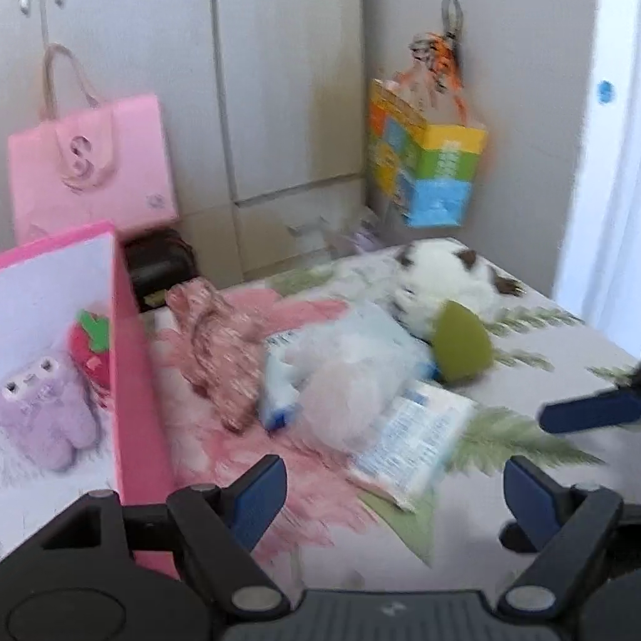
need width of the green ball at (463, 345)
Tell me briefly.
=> I'd put it at 0.038 m.
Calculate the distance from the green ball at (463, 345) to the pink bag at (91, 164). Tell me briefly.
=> ~0.761 m
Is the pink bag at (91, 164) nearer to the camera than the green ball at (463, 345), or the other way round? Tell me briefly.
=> The green ball is nearer the lens.
